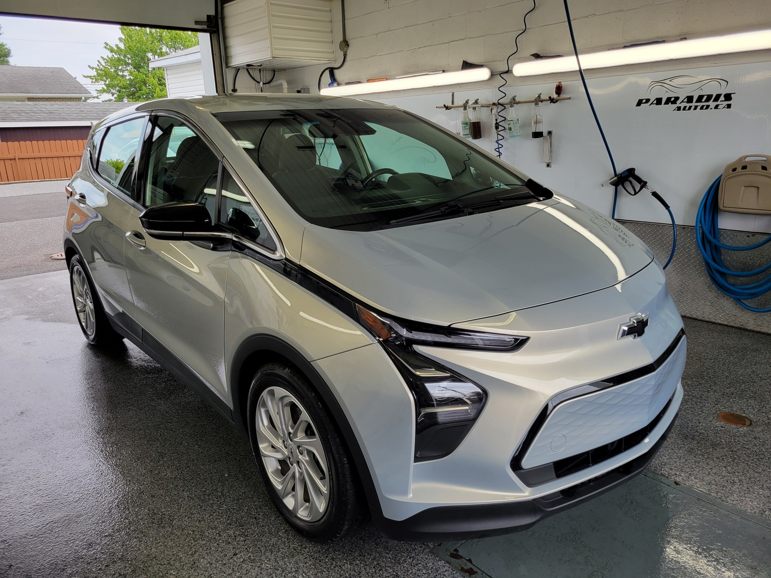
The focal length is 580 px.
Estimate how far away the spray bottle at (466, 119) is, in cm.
511.7
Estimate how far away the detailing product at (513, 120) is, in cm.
473.3
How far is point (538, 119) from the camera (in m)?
4.407
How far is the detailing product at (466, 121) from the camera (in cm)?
511.7
